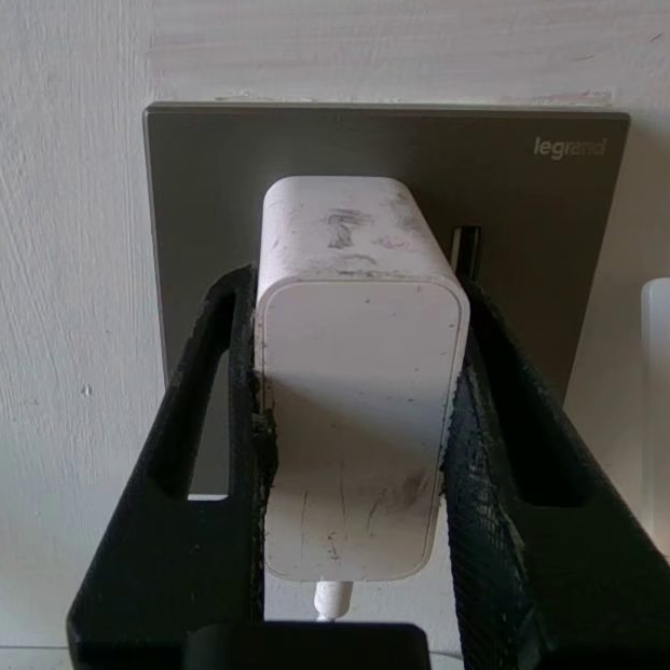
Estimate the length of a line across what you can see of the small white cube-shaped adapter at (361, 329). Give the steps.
Actual size ≈ 7.2 cm
Edges: (361, 177), (361, 582)
Apparent size = 582 − 177 = 405 px
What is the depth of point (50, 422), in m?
0.167
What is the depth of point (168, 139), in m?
0.128
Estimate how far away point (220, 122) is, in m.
0.126
